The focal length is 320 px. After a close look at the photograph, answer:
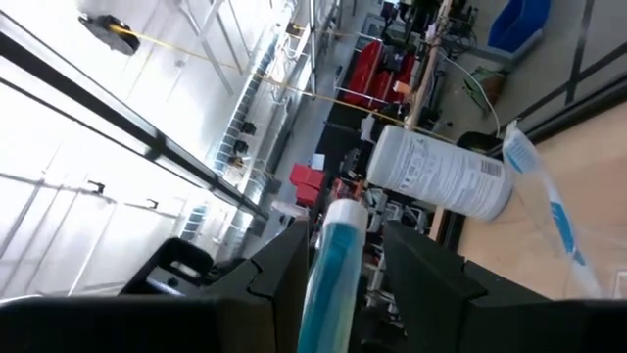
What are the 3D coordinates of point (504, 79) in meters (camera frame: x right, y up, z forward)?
(1.666, 0.865, 2.752)

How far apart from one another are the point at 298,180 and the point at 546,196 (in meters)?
2.120

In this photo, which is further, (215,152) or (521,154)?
(215,152)

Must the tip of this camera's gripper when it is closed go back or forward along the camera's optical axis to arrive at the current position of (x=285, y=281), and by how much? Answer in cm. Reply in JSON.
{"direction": "back", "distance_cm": 4.3}

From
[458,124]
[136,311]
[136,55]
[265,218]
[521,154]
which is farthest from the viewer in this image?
[265,218]

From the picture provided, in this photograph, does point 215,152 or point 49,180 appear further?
point 215,152

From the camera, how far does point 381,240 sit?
2.201 meters

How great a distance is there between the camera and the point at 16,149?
202.2cm

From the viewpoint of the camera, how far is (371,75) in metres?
4.141

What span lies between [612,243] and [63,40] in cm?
275.4

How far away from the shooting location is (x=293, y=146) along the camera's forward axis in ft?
16.745

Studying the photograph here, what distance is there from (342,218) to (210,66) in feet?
13.008

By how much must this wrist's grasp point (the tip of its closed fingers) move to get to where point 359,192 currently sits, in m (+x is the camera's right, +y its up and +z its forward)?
(0.311, -0.085, 2.179)

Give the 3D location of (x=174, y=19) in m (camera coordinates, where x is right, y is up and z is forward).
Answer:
(-1.321, 1.504, 2.958)

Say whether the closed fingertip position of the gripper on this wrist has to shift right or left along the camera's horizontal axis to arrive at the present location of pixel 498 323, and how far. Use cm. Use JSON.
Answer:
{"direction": "right", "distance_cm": 1.8}

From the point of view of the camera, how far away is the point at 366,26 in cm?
496.4

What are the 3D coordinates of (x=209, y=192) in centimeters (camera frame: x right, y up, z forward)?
(-114.9, -15.7, 343.6)

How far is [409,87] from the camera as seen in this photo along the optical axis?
2666 mm

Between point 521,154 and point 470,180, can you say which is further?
point 470,180

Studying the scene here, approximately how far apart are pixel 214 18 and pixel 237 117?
1300 millimetres

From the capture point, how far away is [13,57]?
1246 millimetres

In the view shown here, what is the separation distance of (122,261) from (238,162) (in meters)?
1.931

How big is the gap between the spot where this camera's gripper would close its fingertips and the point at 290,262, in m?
0.040

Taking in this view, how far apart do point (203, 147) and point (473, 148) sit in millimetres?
3727

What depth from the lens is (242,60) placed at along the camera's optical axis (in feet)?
14.072

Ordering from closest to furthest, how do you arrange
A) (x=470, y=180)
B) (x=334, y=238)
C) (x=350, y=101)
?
(x=334, y=238), (x=470, y=180), (x=350, y=101)

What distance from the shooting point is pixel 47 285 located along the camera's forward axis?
254.1cm
